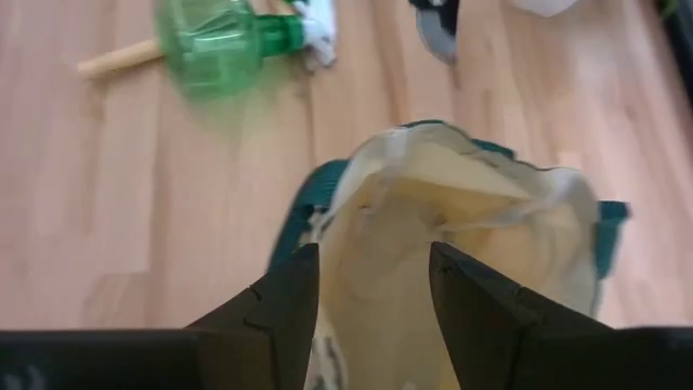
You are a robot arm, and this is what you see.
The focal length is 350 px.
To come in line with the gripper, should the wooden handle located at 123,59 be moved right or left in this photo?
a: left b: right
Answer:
b: right
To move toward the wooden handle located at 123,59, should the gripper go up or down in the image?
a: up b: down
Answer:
a: up
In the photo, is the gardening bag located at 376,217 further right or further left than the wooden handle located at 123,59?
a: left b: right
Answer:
b: right
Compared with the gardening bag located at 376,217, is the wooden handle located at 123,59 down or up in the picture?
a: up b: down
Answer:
a: up
